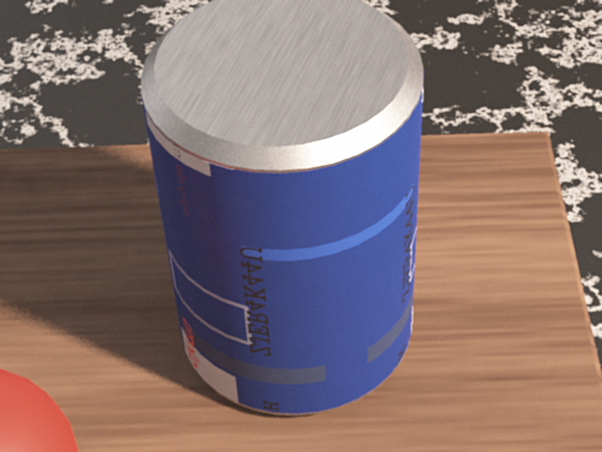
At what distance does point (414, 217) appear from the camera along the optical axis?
34.8cm

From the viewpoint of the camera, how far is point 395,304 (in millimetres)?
359

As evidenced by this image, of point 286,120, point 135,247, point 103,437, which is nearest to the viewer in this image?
point 286,120

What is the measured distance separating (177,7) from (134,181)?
1147 millimetres

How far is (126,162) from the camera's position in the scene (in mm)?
458

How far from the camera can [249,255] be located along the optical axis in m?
0.323

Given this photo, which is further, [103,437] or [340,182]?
[103,437]

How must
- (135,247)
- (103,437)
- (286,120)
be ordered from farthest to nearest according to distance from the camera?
(135,247)
(103,437)
(286,120)

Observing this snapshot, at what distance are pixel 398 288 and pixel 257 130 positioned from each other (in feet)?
0.253

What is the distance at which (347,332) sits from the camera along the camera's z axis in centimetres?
35.0

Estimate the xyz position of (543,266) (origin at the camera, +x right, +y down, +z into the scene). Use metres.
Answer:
(0.081, 0.014, 0.415)

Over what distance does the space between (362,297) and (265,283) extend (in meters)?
0.029

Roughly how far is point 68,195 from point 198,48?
138 mm

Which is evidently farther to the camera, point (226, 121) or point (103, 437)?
point (103, 437)

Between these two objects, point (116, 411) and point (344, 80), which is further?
point (116, 411)

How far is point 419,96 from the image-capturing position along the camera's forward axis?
12.48 inches

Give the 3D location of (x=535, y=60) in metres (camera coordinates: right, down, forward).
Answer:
(0.278, -0.195, 1.466)

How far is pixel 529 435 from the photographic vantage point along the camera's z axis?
1.212 feet

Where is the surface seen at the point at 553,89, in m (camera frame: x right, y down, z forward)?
(0.291, -0.157, 1.428)

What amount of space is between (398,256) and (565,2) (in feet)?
4.159

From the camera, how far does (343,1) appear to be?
338mm

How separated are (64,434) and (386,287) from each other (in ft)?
0.317

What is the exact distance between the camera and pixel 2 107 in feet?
4.727
